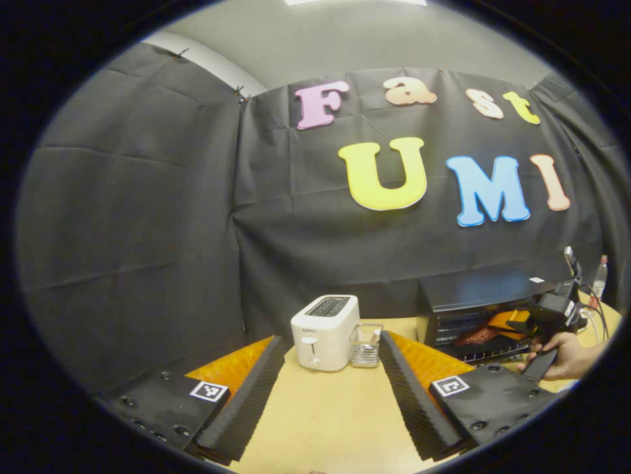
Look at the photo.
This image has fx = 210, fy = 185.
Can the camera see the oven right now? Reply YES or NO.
YES
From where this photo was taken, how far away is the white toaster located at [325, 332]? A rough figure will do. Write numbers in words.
four hundred thirty millimetres
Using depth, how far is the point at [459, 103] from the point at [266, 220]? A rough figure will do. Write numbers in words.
one thousand one hundred seventy-nine millimetres
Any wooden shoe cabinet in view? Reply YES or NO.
NO
